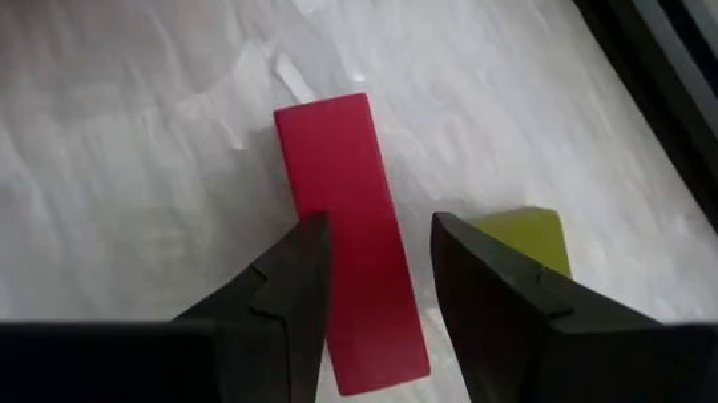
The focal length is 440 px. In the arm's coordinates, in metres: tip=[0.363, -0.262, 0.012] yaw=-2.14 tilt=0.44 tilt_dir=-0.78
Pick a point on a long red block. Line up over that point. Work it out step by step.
Long red block: pixel (347, 209)
Where the gripper would land: (374, 238)
Error right in the picture ≈ -0.008 m
Error up in the picture ≈ 0.007 m
Picture right, in the arm's axes = (cos(yaw), sin(yaw)) = (cos(-2.14), sin(-2.14)) = (-0.539, -0.842)
Picture up, in the arm's axes = (-sin(yaw), cos(yaw)) = (0.842, -0.539)
Move = error right × picture right + error up × picture up = -0.008 × (-0.539, -0.842) + 0.007 × (0.842, -0.539) = (0.010, 0.003) m
Goal = tip + move = (0.363, -0.262) + (0.010, 0.003) = (0.373, -0.259) m
Length of the move = √(0.010² + 0.003²) = 0.010 m
Lined up to begin with (within 0.02 m)? 0.010 < 0.02, so yes
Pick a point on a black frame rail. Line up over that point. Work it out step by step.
Black frame rail: pixel (653, 31)
Where the gripper would land: (374, 238)
Error right in the picture ≈ 0.080 m
Error up in the picture ≈ 0.056 m
Picture right, in the arm's axes = (cos(yaw), sin(yaw)) = (cos(-2.14), sin(-2.14)) = (-0.539, -0.842)
Picture up, in the arm's axes = (-sin(yaw), cos(yaw)) = (0.842, -0.539)
Move = error right × picture right + error up × picture up = 0.080 × (-0.539, -0.842) + 0.056 × (0.842, -0.539) = (0.004, -0.098) m
Goal = tip + move = (0.363, -0.262) + (0.004, -0.098) = (0.367, -0.360) m
Length of the move = √(0.004² + (-0.098)²) = 0.098 m
Lined up to begin with (within 0.02 m)? 0.098 ≥ 0.02, so no
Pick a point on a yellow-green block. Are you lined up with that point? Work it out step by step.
Yellow-green block: pixel (532, 240)
Where the gripper would land: (374, 238)
Error right in the picture ≈ 0.041 m
Error up in the picture ≈ -0.001 m
Picture right, in the arm's axes = (cos(yaw), sin(yaw)) = (cos(-2.14), sin(-2.14)) = (-0.539, -0.842)
Picture up, in the arm's axes = (-sin(yaw), cos(yaw)) = (0.842, -0.539)
Move = error right × picture right + error up × picture up = 0.041 × (-0.539, -0.842) + (-0.001) × (0.842, -0.539) = (-0.023, -0.034) m
Goal = tip + move = (0.363, -0.262) + (-0.023, -0.034) = (0.340, -0.296) m
Length of the move = √((-0.023)² + (-0.034)²) = 0.041 m
Lined up (within 0.02 m)? 0.041 ≥ 0.02, so no
